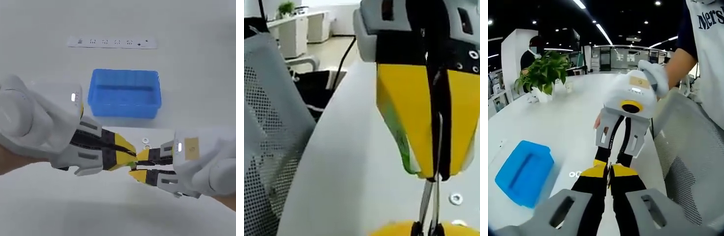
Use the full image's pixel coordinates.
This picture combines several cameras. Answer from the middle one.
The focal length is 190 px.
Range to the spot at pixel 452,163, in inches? 2.6 in, roughly.
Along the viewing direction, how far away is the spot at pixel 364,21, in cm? About 8.9 cm.
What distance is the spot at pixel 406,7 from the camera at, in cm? The camera is 9.1 cm from the spot at pixel 406,7.
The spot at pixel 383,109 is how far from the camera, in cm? Estimated at 8.1 cm.
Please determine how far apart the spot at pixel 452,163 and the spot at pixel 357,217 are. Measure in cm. About 13.1 cm.
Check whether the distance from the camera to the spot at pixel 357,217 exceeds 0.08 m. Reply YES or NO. YES.
